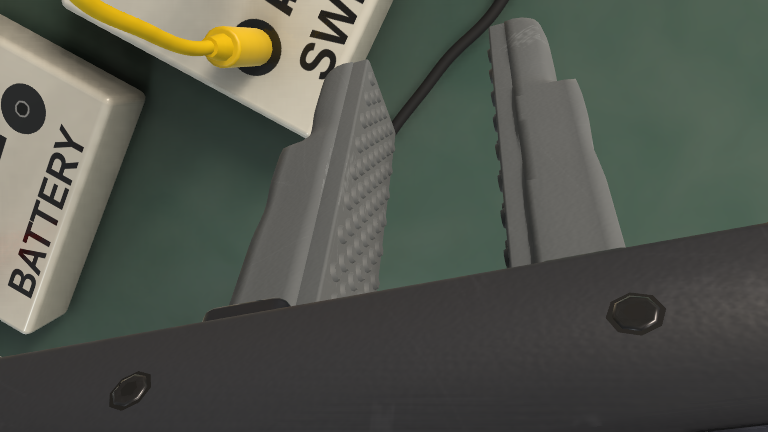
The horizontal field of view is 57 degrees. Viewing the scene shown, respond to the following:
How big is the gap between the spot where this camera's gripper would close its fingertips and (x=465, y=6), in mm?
95

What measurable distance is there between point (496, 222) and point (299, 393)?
0.193m

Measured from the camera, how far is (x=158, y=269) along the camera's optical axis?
28.5 centimetres

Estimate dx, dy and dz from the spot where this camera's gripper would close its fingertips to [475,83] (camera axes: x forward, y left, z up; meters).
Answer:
(0.089, -0.019, 0.017)

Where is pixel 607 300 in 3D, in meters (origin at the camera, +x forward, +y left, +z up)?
(0.062, -0.020, -0.007)

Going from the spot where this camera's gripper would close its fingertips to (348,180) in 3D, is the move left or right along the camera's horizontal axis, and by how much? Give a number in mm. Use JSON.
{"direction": "left", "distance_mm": 18}

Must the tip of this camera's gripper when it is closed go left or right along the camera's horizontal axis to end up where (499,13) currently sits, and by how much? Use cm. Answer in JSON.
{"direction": "right", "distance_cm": 2.6}

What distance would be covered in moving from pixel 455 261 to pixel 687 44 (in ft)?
0.349

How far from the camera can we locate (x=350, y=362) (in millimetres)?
66

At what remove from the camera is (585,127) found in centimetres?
10.6

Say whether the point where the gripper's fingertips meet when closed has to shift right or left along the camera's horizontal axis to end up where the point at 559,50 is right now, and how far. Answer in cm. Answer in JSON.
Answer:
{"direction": "right", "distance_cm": 4.6}

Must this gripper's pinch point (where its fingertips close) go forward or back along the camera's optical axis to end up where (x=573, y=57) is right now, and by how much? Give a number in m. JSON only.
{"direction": "forward", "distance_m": 0.080}

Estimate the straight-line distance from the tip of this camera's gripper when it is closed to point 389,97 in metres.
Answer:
0.098

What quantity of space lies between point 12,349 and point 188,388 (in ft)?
0.930

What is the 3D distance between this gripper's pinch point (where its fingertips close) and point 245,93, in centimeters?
9.9

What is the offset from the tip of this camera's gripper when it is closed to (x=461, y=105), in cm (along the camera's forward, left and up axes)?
(9.2, -1.5, 0.9)

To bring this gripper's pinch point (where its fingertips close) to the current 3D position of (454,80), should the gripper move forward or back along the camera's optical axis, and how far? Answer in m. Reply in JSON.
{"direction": "forward", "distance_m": 0.090}

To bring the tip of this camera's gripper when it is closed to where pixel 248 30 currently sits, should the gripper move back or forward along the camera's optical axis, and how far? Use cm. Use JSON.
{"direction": "forward", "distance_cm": 6.1}

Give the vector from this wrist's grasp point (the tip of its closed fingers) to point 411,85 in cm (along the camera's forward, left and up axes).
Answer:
(9.4, 0.2, 1.7)

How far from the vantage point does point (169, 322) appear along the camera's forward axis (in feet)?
0.952
